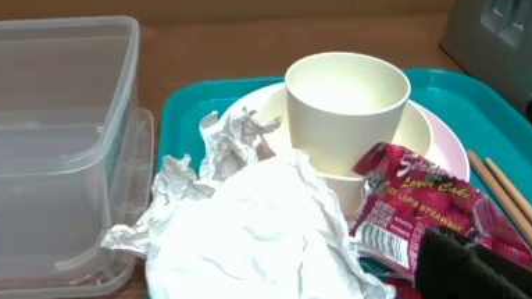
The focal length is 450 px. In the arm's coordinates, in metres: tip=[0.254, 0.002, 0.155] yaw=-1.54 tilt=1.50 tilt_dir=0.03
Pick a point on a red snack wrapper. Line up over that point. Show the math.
Red snack wrapper: pixel (417, 199)
Going straight down, the gripper lands: below the image
Gap right in the image ≈ 0.120 m
Gap up in the image ≈ 0.124 m
Image right, in the arm's axes = (cos(yaw), sin(yaw)) = (cos(-1.54), sin(-1.54)) = (0.031, -1.000)
Image up, in the arm's axes = (-sin(yaw), cos(yaw)) = (1.000, 0.031)
Move = gap right · image right + gap up · image up = 0.120 · (0.031, -1.000) + 0.124 · (1.000, 0.031) = (0.128, -0.116) m
New position = tip + move = (0.254, 0.002) + (0.128, -0.116) = (0.382, -0.114) m
Distance to move = √(0.128² + (-0.116)²) = 0.173 m
Lined up before the move (within 0.02 m)? 0.173 ≥ 0.02, so no
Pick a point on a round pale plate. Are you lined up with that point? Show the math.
Round pale plate: pixel (266, 100)
Going straight down, the gripper lands: below the image
Gap right in the image ≈ 0.050 m
Gap up in the image ≈ 0.274 m
Image right, in the arm's axes = (cos(yaw), sin(yaw)) = (cos(-1.54), sin(-1.54)) = (0.031, -1.000)
Image up, in the arm's axes = (-sin(yaw), cos(yaw)) = (1.000, 0.031)
Move = gap right · image right + gap up · image up = 0.050 · (0.031, -1.000) + 0.274 · (1.000, 0.031) = (0.276, -0.042) m
New position = tip + move = (0.254, 0.002) + (0.276, -0.042) = (0.530, -0.040) m
Distance to move = √(0.276² + (-0.042)²) = 0.279 m
Lined up (within 0.02 m)? 0.279 ≥ 0.02, so no
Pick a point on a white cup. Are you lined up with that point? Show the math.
White cup: pixel (346, 86)
Going straight down, the gripper lands: below the image
Gap right in the image ≈ 0.094 m
Gap up in the image ≈ 0.196 m
Image right, in the arm's axes = (cos(yaw), sin(yaw)) = (cos(-1.54), sin(-1.54)) = (0.031, -1.000)
Image up, in the arm's axes = (-sin(yaw), cos(yaw)) = (1.000, 0.031)
Move = gap right · image right + gap up · image up = 0.094 · (0.031, -1.000) + 0.196 · (1.000, 0.031) = (0.199, -0.088) m
New position = tip + move = (0.254, 0.002) + (0.199, -0.088) = (0.453, -0.086) m
Distance to move = √(0.199² + (-0.088)²) = 0.218 m
Lined up (within 0.02 m)? 0.218 ≥ 0.02, so no
